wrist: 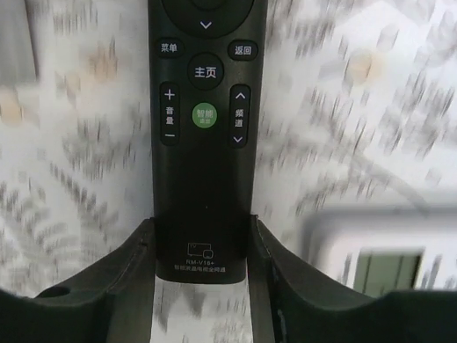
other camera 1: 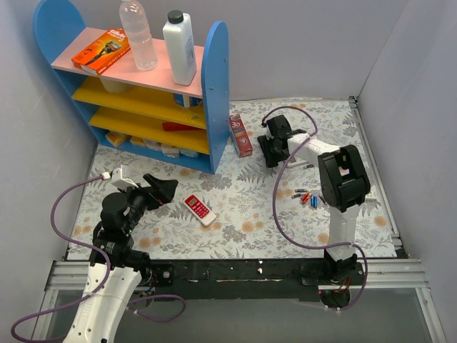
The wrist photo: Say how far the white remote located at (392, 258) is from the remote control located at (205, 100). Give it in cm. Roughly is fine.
approximately 9 centimetres
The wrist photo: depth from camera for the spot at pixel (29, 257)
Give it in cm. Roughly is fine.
approximately 15 centimetres
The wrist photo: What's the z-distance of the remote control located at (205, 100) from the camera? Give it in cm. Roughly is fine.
approximately 12 centimetres
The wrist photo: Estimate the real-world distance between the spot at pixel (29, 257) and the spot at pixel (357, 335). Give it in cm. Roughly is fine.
approximately 15 centimetres
